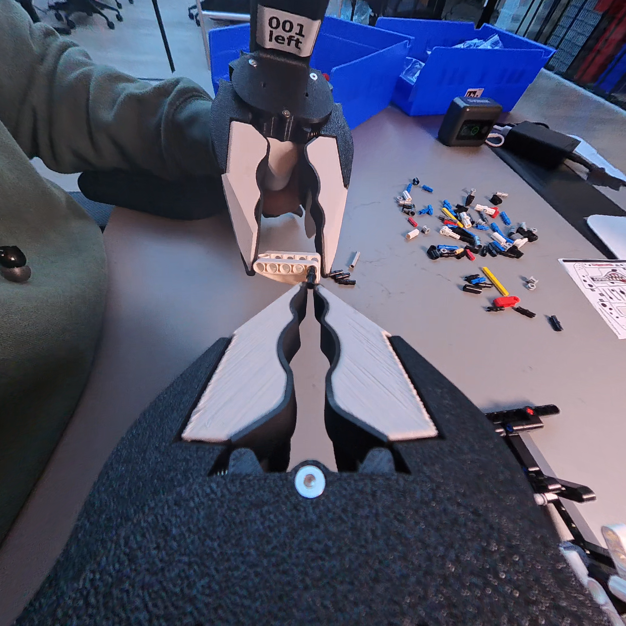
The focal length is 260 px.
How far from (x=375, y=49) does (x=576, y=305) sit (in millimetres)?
552

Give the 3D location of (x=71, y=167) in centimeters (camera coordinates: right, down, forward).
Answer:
(-26.5, -16.0, 28.9)

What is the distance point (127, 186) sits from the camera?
0.967 feet

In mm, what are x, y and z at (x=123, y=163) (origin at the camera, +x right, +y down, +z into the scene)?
(-211, -166, 291)

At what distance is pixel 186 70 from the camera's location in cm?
241.5

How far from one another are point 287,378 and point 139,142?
32.4 cm

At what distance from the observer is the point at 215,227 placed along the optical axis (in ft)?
0.973

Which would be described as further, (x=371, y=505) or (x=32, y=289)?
(x=32, y=289)

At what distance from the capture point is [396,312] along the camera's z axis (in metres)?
0.250

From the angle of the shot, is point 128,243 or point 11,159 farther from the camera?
point 128,243

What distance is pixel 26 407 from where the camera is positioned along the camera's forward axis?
153 millimetres

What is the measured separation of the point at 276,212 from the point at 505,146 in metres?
0.492

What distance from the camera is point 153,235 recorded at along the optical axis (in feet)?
0.923

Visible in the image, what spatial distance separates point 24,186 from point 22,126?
125mm

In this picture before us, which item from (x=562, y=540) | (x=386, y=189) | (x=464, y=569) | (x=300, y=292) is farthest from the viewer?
(x=386, y=189)

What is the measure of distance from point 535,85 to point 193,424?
497.9cm

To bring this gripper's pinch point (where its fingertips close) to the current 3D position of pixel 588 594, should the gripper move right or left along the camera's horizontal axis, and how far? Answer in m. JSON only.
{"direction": "right", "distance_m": 0.044}

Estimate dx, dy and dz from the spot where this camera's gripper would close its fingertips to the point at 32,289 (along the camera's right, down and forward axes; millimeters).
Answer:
(-179, 0, 15)

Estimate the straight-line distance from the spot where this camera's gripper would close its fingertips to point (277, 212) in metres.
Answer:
0.140

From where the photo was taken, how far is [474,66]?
0.474m

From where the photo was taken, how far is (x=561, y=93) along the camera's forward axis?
121.04 inches

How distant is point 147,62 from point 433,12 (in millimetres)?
2814

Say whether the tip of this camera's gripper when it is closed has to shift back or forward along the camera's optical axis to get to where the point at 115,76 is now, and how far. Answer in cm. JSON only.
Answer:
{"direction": "forward", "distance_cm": 10.5}

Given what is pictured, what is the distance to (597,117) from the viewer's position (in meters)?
2.679

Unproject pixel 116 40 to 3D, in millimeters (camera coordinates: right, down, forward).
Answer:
(-2042, -2832, 2730)

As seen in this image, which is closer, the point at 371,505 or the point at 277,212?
the point at 371,505

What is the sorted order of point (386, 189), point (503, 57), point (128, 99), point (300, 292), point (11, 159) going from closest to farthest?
point (300, 292) → point (11, 159) → point (128, 99) → point (386, 189) → point (503, 57)
